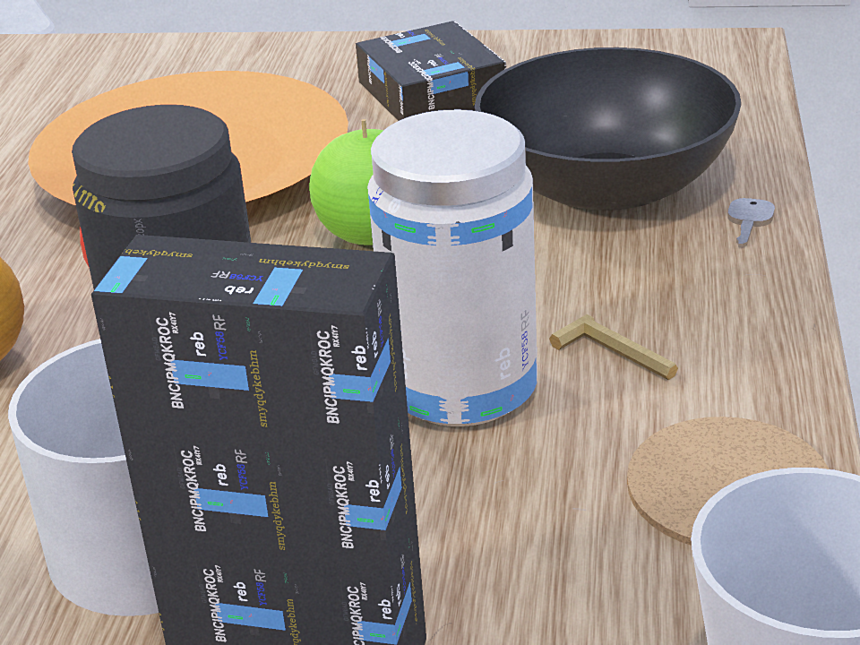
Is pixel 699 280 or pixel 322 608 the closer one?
pixel 322 608

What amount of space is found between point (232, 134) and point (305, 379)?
0.504 m

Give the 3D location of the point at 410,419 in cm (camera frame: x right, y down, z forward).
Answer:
(-0.9, 4.5, 71.0)

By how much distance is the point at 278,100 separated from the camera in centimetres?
97.9

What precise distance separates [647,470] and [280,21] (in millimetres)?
3051

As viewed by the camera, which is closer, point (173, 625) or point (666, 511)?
point (173, 625)

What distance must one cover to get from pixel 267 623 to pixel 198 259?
0.141 m

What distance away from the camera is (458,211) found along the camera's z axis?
0.639 m

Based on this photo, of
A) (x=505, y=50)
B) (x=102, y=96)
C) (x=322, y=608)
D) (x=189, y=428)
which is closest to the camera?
(x=189, y=428)

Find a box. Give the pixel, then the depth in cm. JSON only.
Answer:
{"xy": [266, 440], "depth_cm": 50.3}

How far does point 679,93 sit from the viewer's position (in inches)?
35.74

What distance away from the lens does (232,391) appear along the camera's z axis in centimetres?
49.4

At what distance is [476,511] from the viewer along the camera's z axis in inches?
25.69

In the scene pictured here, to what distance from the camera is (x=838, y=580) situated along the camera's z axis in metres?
0.553

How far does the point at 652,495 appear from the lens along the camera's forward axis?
2.127ft

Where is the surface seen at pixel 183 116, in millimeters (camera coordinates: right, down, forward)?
(-112, -94, 696)

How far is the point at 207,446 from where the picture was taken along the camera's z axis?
1.675 ft

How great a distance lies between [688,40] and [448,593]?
22.08 inches

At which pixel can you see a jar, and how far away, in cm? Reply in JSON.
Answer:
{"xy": [460, 262], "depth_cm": 64.8}
